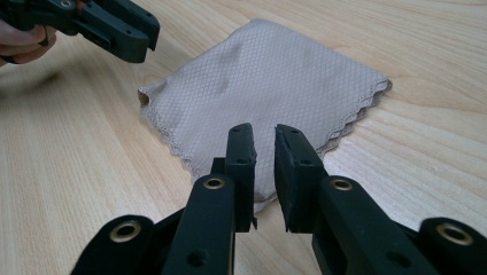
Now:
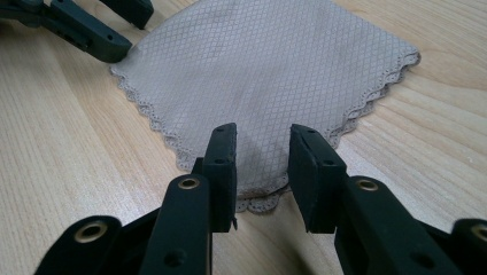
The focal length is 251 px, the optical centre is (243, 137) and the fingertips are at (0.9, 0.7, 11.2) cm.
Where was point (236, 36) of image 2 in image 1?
[239, 74]
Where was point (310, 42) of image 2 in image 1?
[299, 77]
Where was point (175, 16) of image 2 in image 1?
[191, 60]
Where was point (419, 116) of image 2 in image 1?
[392, 133]
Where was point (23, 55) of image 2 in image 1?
[74, 100]
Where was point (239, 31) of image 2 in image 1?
[241, 70]
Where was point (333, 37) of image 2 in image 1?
[318, 71]
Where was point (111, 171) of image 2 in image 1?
[141, 188]
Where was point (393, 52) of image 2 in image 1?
[367, 81]
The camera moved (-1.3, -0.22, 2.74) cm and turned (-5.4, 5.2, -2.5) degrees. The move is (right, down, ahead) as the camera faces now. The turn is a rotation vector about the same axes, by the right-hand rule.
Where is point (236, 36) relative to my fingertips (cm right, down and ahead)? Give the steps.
Match in image 1: (239, 74)
Lens distortion: small
With the camera's turn undone = (239, 74) rotated by (5.4, -5.2, 2.5) degrees = (219, 47)
Parallax in x = 219 - 236 = -17 px
Pixels from centre = 219 - 243 = -24 px
Depth = (focal length * move right - pixels from centre * move ahead) / parallax = (251 * (-1.3) - (-24) * 2.74) / (-17) = (-326.3 - (-65.76)) / (-17) = -260.54 / (-17) = 15.3 cm
Right of the camera = (x - centre x) * depth / focal length = (236 - 243) * 15.3 / 251 = -0.4 cm
Down from the camera = (y - centre y) * depth / focal length = (36 - 137) * 15.3 / 251 = -6.2 cm
Offset = (right, down, depth) - fingertips = (-0.4, -6.2, 15.3) - (0.9, 0.7, 11.2) = (-1.3, -6.9, 4.1) cm
Between the fingers? no
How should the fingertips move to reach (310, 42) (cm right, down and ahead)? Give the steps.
Match in image 1: (299, 77)
Lens distortion: small
With the camera's turn undone = (299, 77) rotated by (5.4, -5.2, 2.5) degrees = (280, 55)
Parallax in x = 280 - 310 = -30 px
Pixels from centre = 280 - 243 = 37 px
Depth = (focal length * move right - pixels from centre * move ahead) / parallax = (251 * (-1.3) - 37 * 2.74) / (-30) = (-326.3 - 101.38) / (-30) = -427.68 / (-30) = 14.3 cm
Right of the camera = (x - centre x) * depth / focal length = (310 - 243) * 14.3 / 251 = 3.8 cm
Down from the camera = (y - centre y) * depth / focal length = (42 - 137) * 14.3 / 251 = -5.4 cm
Offset = (right, down, depth) - fingertips = (3.8, -5.4, 14.3) - (0.9, 0.7, 11.2) = (2.9, -6.1, 3.1) cm
Between the fingers? no
